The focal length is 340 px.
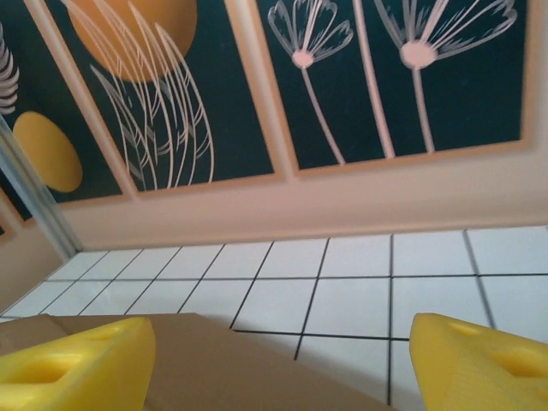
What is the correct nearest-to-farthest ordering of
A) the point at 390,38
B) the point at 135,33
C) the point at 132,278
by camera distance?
the point at 390,38 < the point at 135,33 < the point at 132,278

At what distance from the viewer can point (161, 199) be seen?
68.4 centimetres

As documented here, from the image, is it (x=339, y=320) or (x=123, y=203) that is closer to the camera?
(x=339, y=320)

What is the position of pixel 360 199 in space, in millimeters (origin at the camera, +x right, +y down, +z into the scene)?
(141, -16, 546)

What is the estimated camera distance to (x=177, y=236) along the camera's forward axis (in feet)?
2.356

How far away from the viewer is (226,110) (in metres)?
0.543

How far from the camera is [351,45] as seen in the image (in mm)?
442

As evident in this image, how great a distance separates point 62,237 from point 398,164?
30.79 inches

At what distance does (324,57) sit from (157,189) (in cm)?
40.7

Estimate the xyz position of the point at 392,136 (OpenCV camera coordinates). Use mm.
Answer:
(171, -104, 484)

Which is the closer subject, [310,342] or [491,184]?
[310,342]

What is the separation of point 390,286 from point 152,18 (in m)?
0.514

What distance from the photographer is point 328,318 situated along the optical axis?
1.348 ft

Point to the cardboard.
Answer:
[214,364]

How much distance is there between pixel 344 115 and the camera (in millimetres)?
490

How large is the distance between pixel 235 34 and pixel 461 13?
290mm

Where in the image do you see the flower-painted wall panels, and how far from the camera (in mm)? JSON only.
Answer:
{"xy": [342, 77], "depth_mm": 465}

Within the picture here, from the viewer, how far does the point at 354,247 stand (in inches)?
20.47

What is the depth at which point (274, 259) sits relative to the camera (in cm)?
55.3
